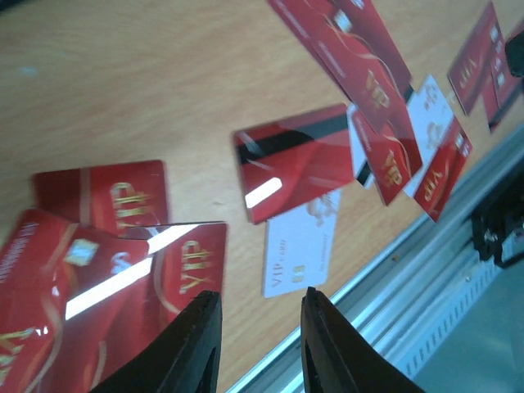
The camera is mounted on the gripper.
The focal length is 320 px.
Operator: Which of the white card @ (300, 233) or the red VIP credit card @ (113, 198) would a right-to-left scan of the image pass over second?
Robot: the red VIP credit card
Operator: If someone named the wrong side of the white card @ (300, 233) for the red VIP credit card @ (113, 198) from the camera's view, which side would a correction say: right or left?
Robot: left
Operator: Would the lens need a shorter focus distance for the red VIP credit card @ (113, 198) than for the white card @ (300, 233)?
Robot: yes
